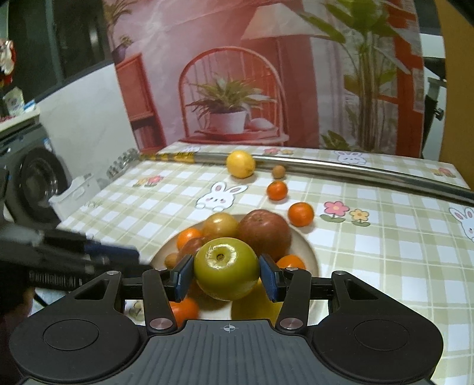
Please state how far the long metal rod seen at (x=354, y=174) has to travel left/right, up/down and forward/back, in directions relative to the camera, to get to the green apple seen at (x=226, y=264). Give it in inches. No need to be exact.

9 inches left, 4 inches down, 9 inches back.

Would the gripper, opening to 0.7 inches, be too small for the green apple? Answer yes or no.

Yes.

